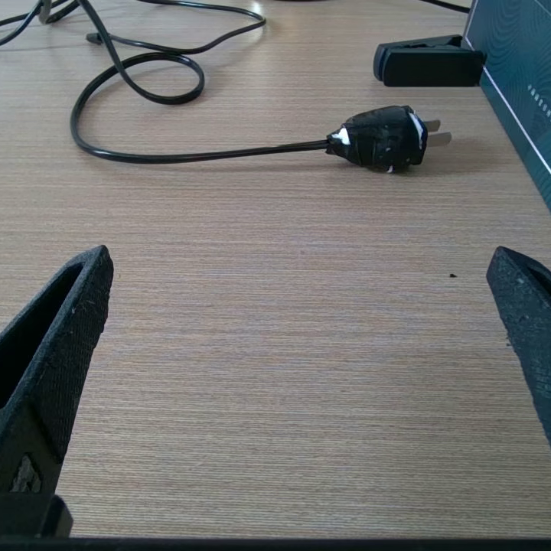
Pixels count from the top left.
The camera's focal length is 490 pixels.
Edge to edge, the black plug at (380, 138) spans 3 cm.
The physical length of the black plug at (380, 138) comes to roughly 6 cm.
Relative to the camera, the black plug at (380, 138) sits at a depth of 22 cm.
